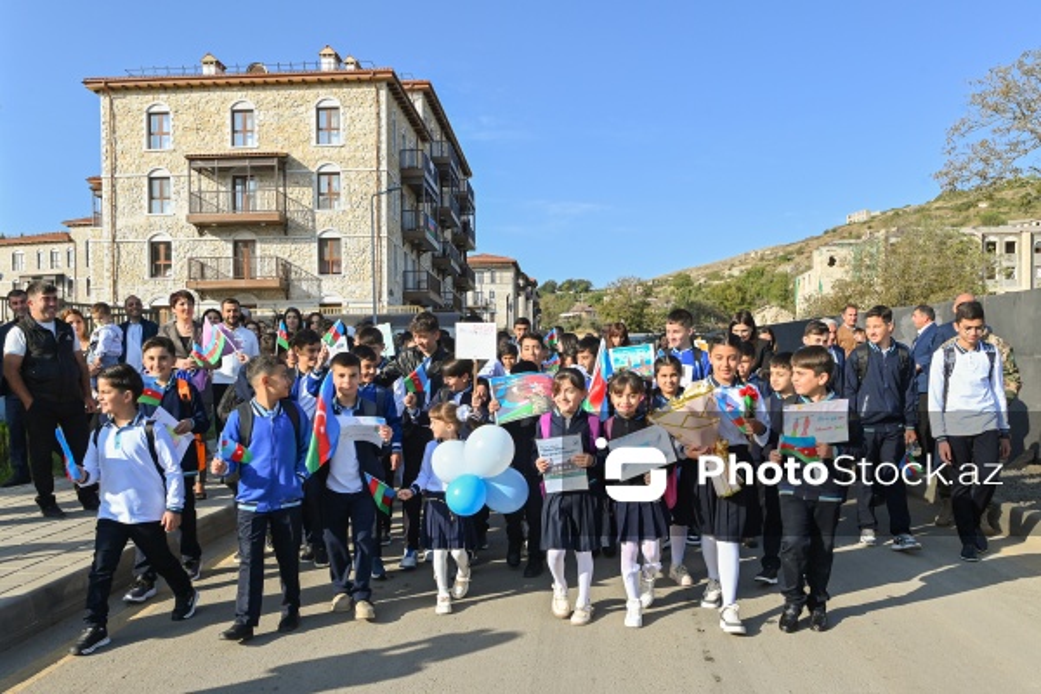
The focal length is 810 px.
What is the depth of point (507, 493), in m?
5.406
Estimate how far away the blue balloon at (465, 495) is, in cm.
518.4
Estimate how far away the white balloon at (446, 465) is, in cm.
531.2
